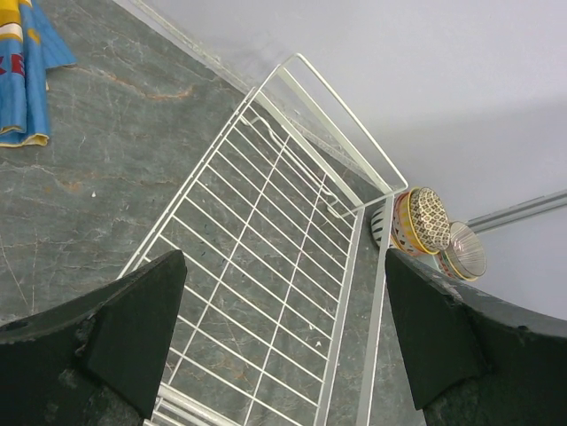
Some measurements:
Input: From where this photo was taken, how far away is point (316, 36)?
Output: 47.0 cm
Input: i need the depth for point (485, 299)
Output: 9.0 cm
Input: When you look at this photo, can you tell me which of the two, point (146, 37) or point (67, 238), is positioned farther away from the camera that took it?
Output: Point (146, 37)
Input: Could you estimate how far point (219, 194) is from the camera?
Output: 44.4 cm
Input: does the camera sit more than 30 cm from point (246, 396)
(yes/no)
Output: Yes
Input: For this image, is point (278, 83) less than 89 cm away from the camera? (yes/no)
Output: Yes
